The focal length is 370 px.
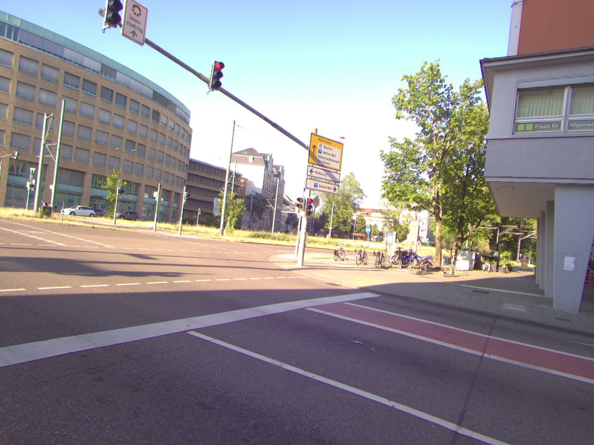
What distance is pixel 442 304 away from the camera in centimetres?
1088

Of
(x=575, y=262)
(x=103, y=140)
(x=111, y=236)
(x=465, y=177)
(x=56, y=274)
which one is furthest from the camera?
(x=103, y=140)

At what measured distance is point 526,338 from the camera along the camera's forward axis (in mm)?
7770

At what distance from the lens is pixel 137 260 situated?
451 inches

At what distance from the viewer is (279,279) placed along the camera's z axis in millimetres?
11867

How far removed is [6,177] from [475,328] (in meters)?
63.4

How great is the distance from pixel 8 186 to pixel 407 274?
61.3 m

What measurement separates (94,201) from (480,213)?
199 ft

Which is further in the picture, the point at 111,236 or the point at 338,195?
the point at 111,236

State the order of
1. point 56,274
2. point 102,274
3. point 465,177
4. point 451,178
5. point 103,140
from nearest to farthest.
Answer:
point 56,274 → point 102,274 → point 451,178 → point 465,177 → point 103,140

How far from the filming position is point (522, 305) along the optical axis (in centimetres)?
1202

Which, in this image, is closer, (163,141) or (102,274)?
(102,274)

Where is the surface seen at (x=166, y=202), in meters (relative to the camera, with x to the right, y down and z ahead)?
(-28.36, -4.17, 80.23)

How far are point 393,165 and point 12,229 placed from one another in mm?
23207

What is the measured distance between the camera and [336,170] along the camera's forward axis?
58.3ft

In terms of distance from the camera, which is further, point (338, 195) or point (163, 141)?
point (163, 141)

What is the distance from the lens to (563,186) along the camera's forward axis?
1207cm

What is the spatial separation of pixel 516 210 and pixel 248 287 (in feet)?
56.8

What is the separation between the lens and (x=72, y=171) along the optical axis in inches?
2330

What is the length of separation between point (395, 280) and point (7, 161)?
58917 millimetres

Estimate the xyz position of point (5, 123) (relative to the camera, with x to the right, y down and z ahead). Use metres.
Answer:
(-40.51, -13.25, 51.86)

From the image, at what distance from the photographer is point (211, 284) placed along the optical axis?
8.90m

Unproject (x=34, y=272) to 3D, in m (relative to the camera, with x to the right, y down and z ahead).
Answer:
(-5.38, 0.98, 7.58)
